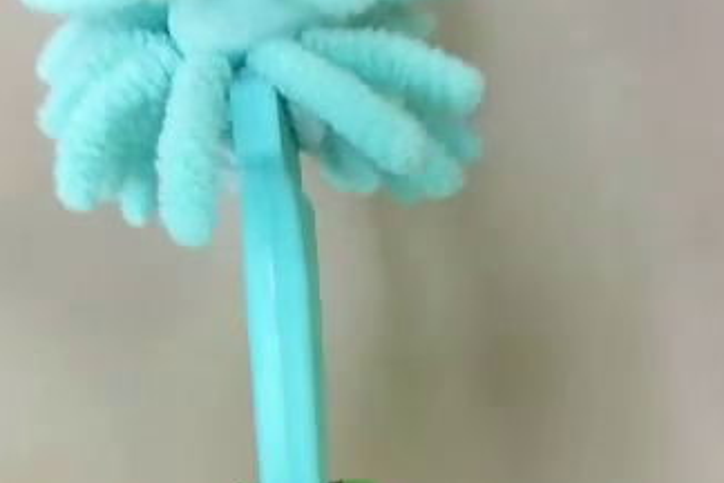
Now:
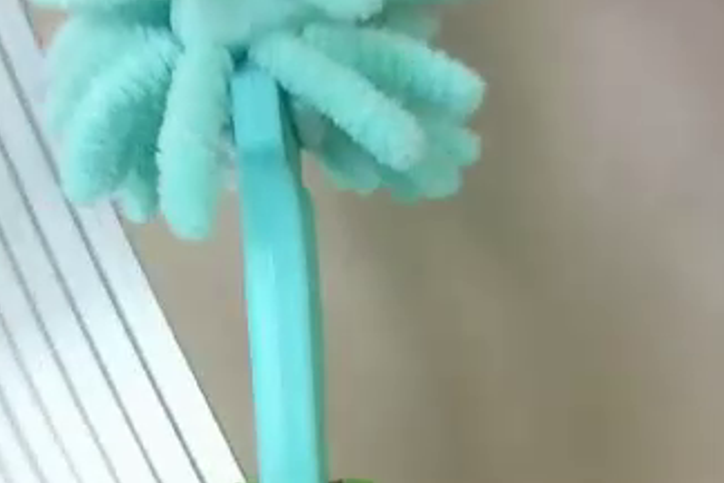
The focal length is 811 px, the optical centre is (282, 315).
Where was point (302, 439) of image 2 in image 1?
moved
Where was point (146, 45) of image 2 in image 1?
moved
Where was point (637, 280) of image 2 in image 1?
out of view
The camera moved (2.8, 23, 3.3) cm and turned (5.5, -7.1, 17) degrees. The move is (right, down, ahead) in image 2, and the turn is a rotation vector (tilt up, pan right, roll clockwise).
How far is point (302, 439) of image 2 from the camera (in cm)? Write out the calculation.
Same point in image 1: it moved, so can't triangulate
Depth ≈ 11.2 cm
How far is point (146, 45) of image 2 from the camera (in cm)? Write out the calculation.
Same point in image 1: it moved, so can't triangulate
Depth ≈ 10.3 cm
